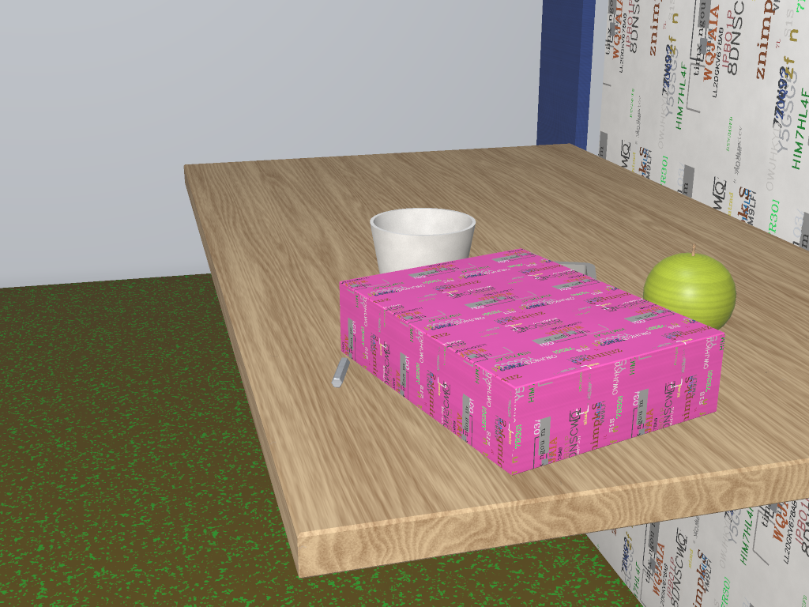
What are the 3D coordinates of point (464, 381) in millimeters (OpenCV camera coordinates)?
(39, 50, 647)

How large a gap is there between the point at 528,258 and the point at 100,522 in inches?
51.60

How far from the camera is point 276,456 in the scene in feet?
2.108

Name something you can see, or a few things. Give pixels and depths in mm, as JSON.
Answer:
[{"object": "box", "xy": [529, 355], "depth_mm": 645}]

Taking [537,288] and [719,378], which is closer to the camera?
[719,378]

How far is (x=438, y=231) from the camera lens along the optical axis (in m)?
0.914

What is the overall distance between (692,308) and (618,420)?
18.2 centimetres

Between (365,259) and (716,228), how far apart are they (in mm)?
412

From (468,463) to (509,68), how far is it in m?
2.786

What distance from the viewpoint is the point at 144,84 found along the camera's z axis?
3029 millimetres

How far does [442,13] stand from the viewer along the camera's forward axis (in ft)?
10.363

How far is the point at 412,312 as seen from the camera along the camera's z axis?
718mm

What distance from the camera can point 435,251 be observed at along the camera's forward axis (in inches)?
33.01

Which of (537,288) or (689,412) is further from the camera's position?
(537,288)

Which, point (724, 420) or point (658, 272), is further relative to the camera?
point (658, 272)

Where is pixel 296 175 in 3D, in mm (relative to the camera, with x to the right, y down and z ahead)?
(-150, -177, 1400)

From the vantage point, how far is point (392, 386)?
73.7cm

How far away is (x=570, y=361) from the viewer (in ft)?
2.084
